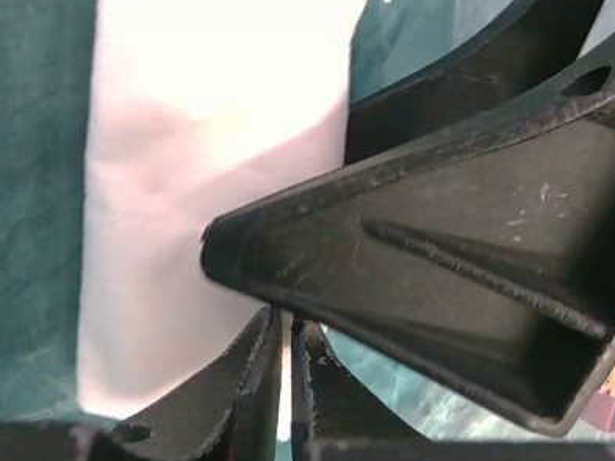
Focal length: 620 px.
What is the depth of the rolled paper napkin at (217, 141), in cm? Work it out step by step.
Actual size: about 5.9 cm
Edge pixels: (89, 132), (343, 151)
Size in the image = sqrt((343 - 89)^2 + (151 - 132)^2) = 255 px
Depth = focal length * actual size / size in the image = 620 * 5.9 / 255 = 14.3 cm
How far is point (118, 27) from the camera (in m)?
0.13
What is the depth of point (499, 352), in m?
0.13
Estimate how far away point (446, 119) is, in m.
0.16
